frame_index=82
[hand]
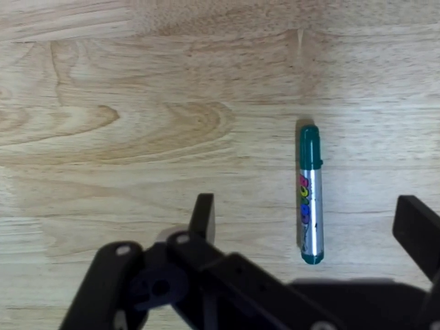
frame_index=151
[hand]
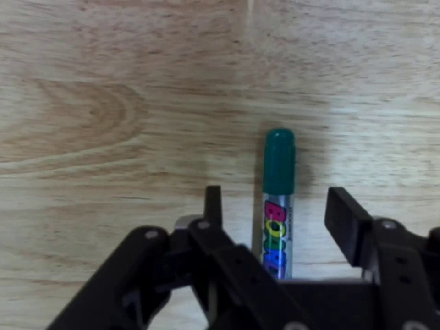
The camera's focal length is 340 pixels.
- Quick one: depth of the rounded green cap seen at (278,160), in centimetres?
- 17.1 cm
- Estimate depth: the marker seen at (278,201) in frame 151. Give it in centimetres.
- 17.2 cm
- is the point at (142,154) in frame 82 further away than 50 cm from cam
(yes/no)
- No
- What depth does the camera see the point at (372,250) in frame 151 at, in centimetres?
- 10.8 cm
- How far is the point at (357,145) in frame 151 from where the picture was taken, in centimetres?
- 19.1 cm
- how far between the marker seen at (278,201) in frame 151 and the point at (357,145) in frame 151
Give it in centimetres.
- 5.9 cm
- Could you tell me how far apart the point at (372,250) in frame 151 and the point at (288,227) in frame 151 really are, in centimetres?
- 6.7 cm
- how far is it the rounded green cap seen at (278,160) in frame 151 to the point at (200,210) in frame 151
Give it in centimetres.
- 5.2 cm
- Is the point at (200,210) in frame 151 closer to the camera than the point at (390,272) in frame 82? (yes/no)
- Yes
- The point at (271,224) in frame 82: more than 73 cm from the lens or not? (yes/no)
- No
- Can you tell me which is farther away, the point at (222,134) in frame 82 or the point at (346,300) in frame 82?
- The point at (222,134) in frame 82
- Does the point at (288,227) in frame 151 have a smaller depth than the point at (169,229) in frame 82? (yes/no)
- Yes
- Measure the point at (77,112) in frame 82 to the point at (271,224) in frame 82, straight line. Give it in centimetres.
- 19.0 cm
